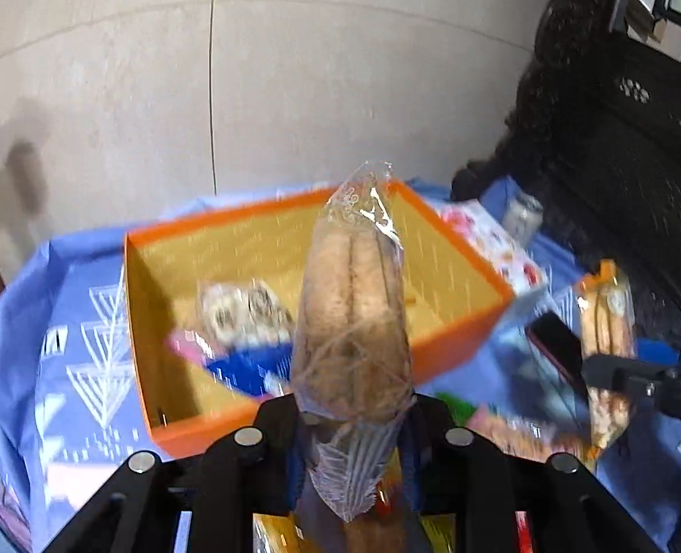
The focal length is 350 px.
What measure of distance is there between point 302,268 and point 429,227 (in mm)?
172

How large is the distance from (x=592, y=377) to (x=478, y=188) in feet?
1.512

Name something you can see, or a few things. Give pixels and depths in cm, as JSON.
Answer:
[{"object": "blue tablecloth", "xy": [72, 331], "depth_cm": 34.0}, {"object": "orange box", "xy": [198, 428], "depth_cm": 19.3}]

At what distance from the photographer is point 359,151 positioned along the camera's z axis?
1.734 feet

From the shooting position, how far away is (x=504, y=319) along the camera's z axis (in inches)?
15.88

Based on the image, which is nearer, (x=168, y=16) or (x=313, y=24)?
(x=168, y=16)

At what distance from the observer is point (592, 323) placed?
0.138 m

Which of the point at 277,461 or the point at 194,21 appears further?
the point at 194,21

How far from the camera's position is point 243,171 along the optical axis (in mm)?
485

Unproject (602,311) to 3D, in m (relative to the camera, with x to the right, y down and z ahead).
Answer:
(0.125, 0.016, 0.134)

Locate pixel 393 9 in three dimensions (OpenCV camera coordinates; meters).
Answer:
(0.068, -0.363, 0.372)

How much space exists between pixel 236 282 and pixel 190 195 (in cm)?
16.8

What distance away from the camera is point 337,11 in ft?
1.172

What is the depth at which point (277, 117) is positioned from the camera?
44.4 cm

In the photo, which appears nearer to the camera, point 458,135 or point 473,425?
point 473,425

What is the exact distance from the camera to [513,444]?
25.8cm

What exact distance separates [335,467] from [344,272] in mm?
55

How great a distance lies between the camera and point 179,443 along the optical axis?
197mm
